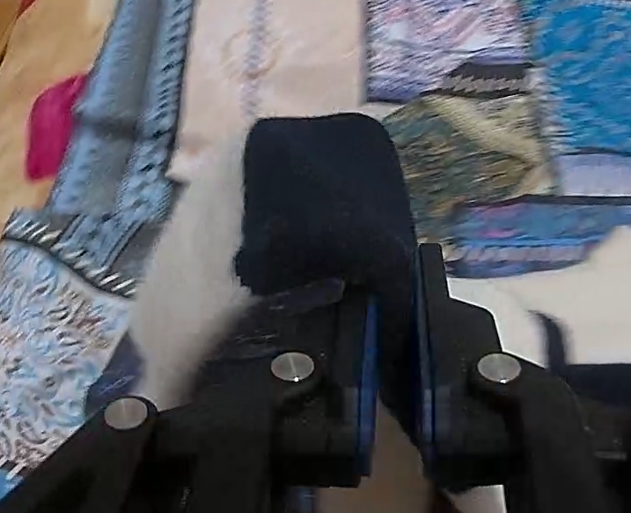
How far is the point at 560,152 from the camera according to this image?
381 mm

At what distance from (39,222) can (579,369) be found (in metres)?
0.352

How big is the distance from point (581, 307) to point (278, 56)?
34.2cm

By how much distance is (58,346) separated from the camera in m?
0.306

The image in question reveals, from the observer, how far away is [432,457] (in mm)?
72

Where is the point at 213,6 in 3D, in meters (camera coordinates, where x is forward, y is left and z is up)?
(0.473, 0.104, 0.232)

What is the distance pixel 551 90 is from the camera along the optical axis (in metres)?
0.426

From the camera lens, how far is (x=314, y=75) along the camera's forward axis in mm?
471

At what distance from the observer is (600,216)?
351 millimetres

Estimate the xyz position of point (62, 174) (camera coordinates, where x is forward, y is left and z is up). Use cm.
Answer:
(39.3, 20.2, 5.4)

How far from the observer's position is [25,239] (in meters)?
0.338

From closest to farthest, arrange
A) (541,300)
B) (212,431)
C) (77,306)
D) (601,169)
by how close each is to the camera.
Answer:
(212,431), (541,300), (77,306), (601,169)

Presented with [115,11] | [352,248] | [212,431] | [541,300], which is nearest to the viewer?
[212,431]

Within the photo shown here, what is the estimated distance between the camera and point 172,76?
452 mm

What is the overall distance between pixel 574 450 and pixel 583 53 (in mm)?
534

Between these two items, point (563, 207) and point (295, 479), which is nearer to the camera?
point (295, 479)

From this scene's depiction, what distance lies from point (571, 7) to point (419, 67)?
209mm

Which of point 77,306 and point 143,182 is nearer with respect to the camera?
point 77,306

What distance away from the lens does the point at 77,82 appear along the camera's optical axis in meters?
0.420

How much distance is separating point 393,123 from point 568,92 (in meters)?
0.162

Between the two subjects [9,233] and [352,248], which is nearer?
[352,248]

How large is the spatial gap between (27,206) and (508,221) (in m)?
0.354

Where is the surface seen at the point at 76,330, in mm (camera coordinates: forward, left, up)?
(318, 150, -53)
